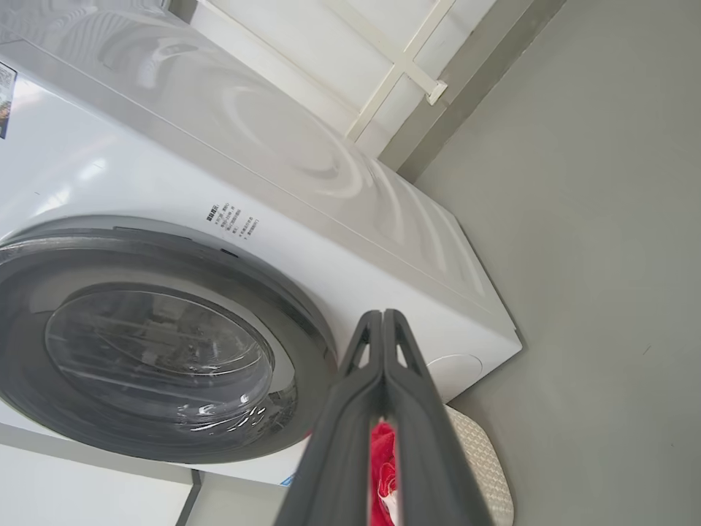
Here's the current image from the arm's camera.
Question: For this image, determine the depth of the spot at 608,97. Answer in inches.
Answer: About 27 in.

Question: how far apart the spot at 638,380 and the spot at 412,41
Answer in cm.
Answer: Looks like 115 cm.

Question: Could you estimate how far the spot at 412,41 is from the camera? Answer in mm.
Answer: Approximately 1172 mm.

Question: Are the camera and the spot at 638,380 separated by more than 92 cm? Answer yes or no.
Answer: no

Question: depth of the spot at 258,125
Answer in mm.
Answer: Roughly 542 mm from the viewpoint.

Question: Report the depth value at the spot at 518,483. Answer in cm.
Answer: It's roughly 47 cm from the lens.

